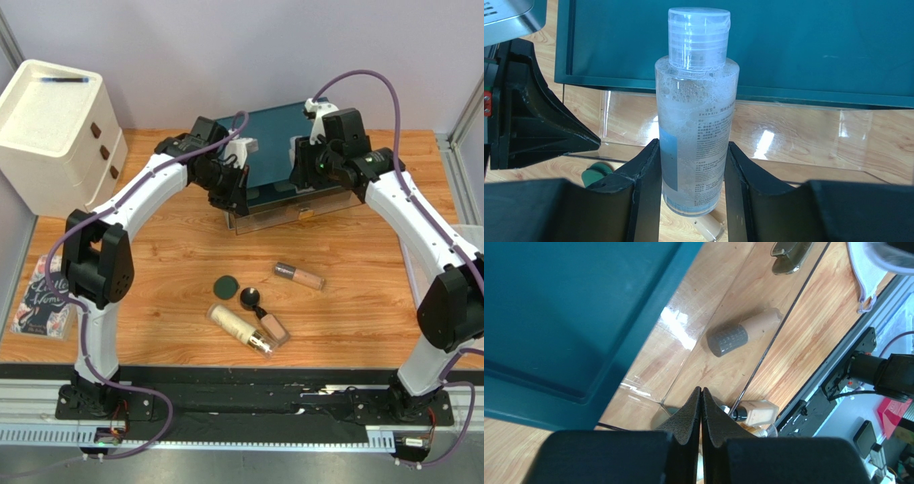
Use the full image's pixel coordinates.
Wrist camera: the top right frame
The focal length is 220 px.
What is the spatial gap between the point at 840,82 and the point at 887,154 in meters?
0.225

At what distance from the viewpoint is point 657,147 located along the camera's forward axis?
124 mm

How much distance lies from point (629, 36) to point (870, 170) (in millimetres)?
368

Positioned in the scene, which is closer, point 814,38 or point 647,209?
point 647,209

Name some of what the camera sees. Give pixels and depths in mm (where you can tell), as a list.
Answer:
- clear drawer (797, 131)
- clear bottle (696, 116)
- teal organiser (812, 40): 173 mm

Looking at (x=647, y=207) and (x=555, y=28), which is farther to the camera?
(x=555, y=28)

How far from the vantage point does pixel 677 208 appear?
137 millimetres

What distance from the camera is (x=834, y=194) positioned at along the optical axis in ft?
0.112

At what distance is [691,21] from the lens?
8.7 centimetres

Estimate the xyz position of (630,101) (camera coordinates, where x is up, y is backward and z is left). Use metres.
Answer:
(0.033, -0.371, 0.113)

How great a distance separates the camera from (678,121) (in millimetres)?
106

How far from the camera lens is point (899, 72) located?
163mm

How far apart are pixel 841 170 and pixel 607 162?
1.240 ft

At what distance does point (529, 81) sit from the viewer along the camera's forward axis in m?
0.138

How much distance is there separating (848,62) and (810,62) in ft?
0.093

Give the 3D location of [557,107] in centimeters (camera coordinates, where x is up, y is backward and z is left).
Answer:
(1.2, -18.6, 12.0)

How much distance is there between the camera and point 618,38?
0.203 m

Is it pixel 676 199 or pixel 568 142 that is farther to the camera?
pixel 568 142
